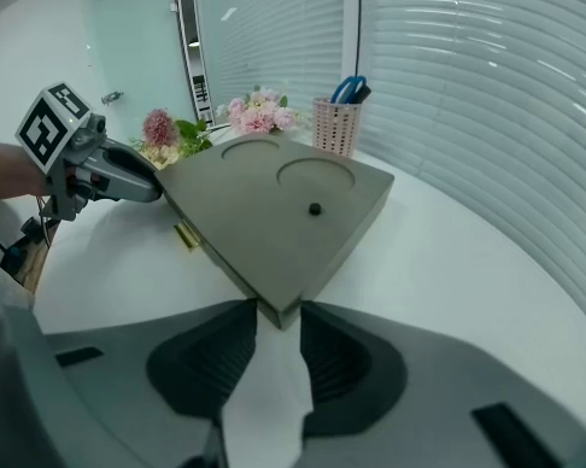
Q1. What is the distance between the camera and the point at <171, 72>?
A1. Approx. 1161 millimeters

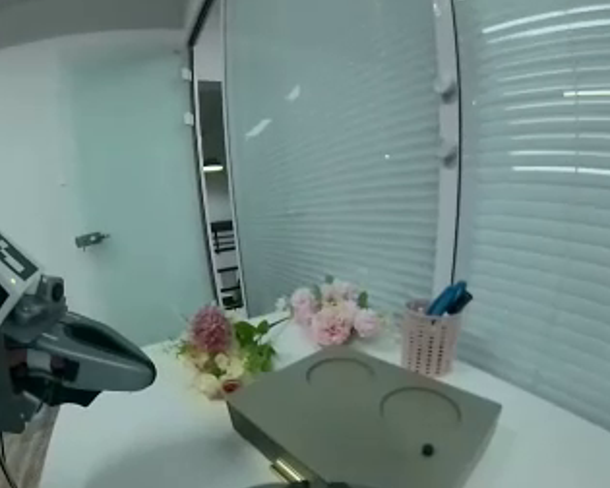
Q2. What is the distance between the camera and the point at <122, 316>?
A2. Approx. 1886 millimeters

